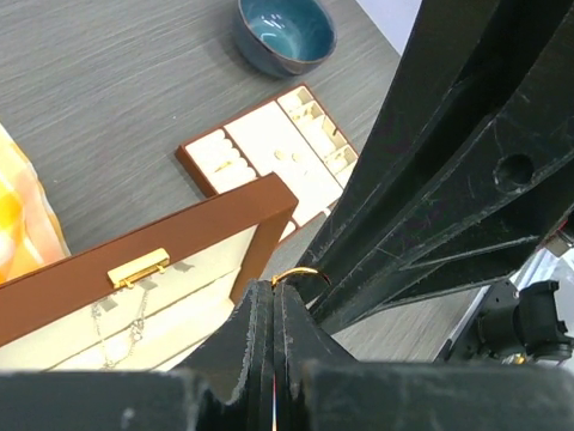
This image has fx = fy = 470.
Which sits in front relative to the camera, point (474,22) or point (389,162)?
Point (474,22)

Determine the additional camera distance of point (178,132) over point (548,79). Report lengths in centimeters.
44.3 centimeters

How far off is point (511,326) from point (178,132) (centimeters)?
47.6 centimeters

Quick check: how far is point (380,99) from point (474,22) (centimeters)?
64.1 centimeters

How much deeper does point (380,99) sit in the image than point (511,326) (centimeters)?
13.9 centimeters

